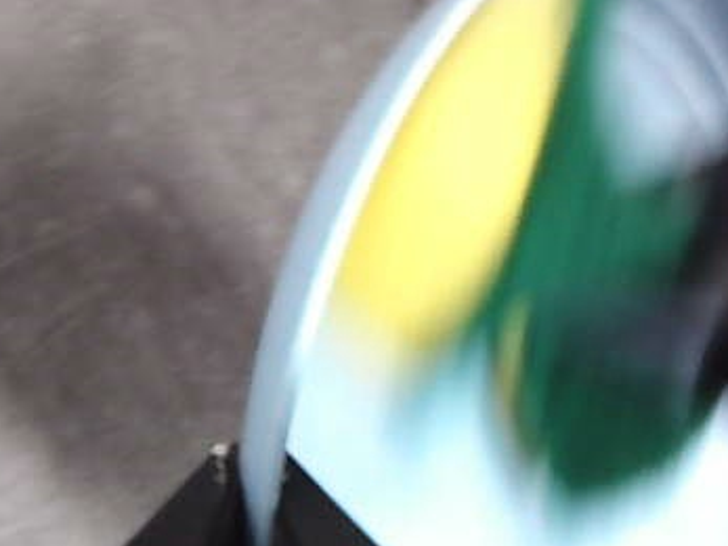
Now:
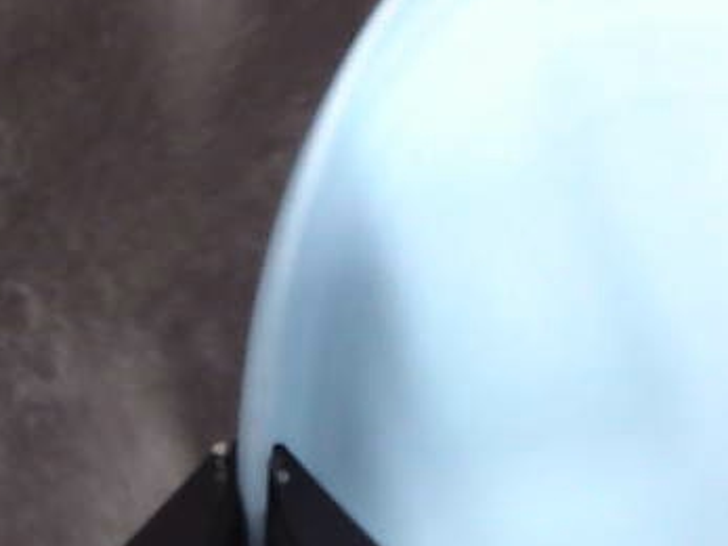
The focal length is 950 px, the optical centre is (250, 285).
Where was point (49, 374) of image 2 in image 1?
out of view
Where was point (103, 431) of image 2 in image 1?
out of view
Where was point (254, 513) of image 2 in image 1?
on the gripper
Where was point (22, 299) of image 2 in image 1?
out of view
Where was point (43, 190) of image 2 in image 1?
out of view
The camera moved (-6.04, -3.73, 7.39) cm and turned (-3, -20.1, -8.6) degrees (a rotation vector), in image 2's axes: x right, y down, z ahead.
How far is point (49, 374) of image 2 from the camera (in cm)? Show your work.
In image 1: out of view, so can't triangulate
Depth: about 18.0 cm
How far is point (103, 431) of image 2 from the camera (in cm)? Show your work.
In image 1: out of view, so can't triangulate
Depth: about 17.9 cm
